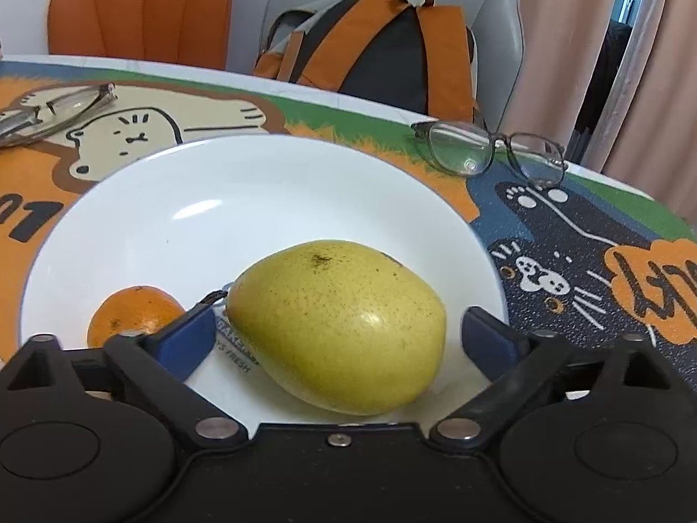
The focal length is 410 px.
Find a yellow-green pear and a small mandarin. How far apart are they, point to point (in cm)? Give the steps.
Yellow-green pear: at (339, 321), depth ≈ 12.1 cm
Small mandarin: at (135, 310), depth ≈ 13.2 cm
Gap across the image ≈ 7.3 cm
Depth gap = 13.2 − 12.1 = 1.1 cm
Distance = √(gap across the image² + depth gap²) = √(7.3² + 1.1²) = 7.4 cm
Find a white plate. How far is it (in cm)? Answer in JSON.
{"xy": [218, 156], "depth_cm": 22.6}
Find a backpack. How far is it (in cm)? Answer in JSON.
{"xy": [383, 51], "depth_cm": 58.6}
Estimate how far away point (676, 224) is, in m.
0.297
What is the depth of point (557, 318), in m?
0.206
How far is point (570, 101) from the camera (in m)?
1.245
